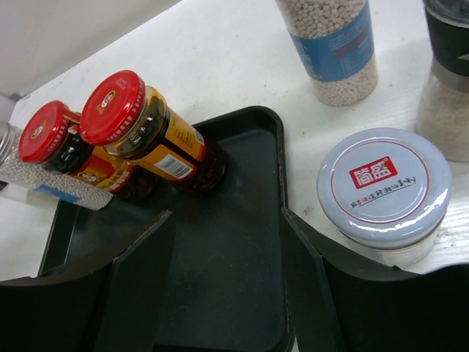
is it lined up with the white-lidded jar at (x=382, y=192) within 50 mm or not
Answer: no
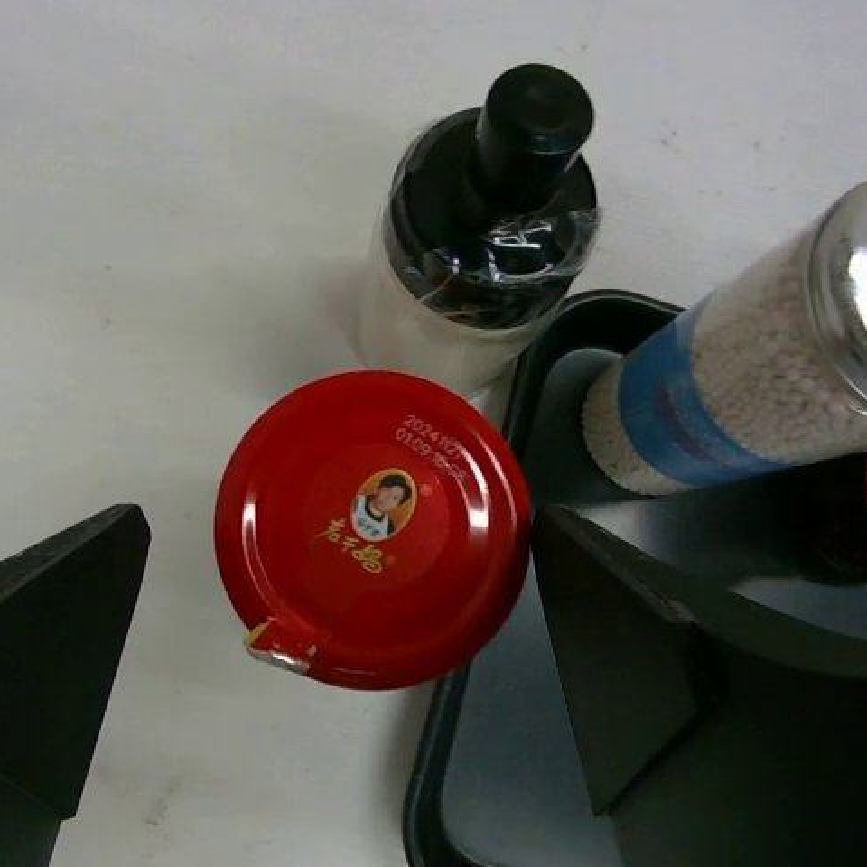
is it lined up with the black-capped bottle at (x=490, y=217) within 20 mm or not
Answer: no
